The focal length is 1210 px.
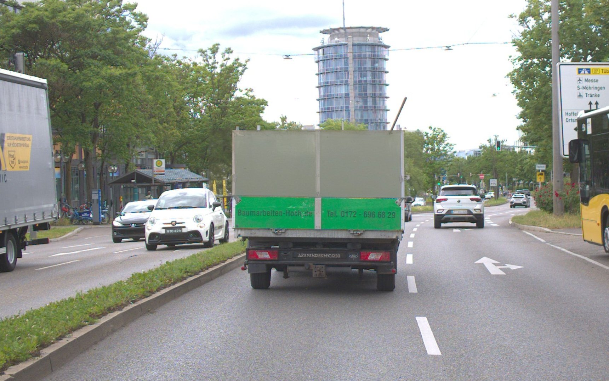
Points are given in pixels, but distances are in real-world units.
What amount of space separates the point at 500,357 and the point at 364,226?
429 centimetres

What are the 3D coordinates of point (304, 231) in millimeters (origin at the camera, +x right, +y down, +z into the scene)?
(1, 504, 14809)

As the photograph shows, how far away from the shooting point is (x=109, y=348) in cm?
1084

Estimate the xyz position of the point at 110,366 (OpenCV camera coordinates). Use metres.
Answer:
(-1.57, 1.42, 9.84)

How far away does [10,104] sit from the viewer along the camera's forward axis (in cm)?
2234

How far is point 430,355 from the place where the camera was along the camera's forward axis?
422 inches

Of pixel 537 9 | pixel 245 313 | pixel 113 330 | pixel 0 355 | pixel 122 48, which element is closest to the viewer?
pixel 0 355

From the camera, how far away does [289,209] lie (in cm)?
1481

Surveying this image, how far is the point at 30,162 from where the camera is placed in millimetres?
23194

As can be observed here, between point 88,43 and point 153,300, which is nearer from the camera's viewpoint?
point 153,300

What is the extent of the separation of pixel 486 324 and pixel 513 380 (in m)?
3.54

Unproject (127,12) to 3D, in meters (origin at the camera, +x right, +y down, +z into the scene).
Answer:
(-9.50, -9.50, 65.41)

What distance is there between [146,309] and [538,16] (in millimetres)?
35635

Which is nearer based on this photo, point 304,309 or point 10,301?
point 304,309

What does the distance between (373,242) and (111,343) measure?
461 cm

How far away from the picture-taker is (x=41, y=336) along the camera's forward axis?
992cm

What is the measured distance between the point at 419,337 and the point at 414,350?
0.92 meters

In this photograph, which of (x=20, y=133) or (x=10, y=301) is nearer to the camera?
(x=10, y=301)

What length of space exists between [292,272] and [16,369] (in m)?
7.75

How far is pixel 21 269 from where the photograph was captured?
76.7 ft

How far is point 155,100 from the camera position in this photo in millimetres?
69534

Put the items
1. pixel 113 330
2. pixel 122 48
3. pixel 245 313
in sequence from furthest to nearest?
pixel 122 48 > pixel 245 313 > pixel 113 330

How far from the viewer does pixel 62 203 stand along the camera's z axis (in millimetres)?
25031
